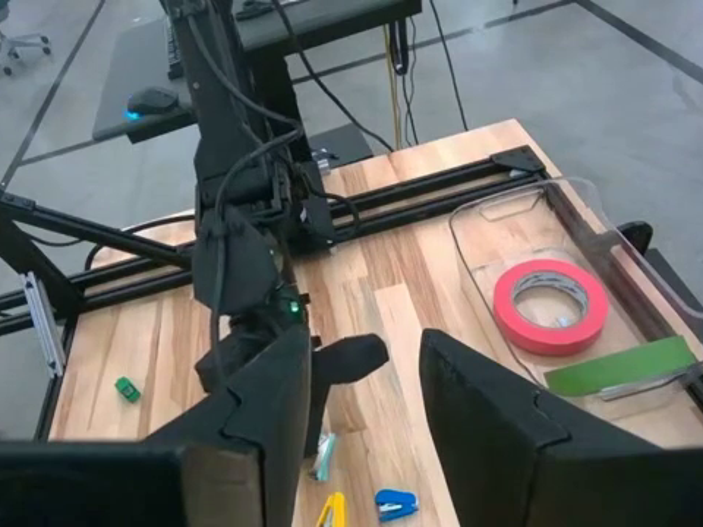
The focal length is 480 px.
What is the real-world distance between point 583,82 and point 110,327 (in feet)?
7.902

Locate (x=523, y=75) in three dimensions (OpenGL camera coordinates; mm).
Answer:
(876, 962, -2480)

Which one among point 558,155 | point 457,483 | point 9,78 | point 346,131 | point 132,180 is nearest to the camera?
point 457,483

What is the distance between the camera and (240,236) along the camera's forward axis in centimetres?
34.2

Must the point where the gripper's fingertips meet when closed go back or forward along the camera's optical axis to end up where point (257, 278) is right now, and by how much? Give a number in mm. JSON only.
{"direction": "forward", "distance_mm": 230}

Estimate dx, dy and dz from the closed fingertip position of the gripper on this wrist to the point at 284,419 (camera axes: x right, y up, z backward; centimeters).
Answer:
(-1.4, -0.6, 3.5)

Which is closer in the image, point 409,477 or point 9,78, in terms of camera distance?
point 409,477

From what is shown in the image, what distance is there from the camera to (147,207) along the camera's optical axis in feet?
7.544

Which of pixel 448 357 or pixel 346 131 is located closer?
pixel 448 357

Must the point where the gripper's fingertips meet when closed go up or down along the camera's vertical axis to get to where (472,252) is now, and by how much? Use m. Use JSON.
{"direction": "up", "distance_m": 0.034}

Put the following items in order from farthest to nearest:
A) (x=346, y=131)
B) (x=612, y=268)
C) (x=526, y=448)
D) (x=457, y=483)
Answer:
(x=346, y=131) > (x=612, y=268) > (x=457, y=483) > (x=526, y=448)

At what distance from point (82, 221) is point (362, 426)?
453 mm

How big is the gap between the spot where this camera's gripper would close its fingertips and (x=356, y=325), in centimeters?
50.6

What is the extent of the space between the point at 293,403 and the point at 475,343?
51.1 centimetres

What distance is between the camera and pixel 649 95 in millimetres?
2172

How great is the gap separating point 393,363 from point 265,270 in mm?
275

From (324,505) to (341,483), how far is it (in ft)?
0.089

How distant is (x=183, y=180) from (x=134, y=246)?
1874 millimetres

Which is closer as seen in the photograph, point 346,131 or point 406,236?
point 406,236

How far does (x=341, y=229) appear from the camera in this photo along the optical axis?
0.717 m

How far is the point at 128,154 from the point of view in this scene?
2.698 metres

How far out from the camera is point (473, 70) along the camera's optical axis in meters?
2.599

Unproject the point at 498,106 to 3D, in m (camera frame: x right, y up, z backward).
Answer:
(0.708, 0.761, -2.341)

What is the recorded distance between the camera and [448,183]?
0.738 m

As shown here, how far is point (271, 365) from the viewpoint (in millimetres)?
83

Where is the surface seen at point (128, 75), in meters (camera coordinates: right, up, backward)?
(-0.548, 0.461, -1.128)

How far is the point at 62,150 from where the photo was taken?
288.8 cm
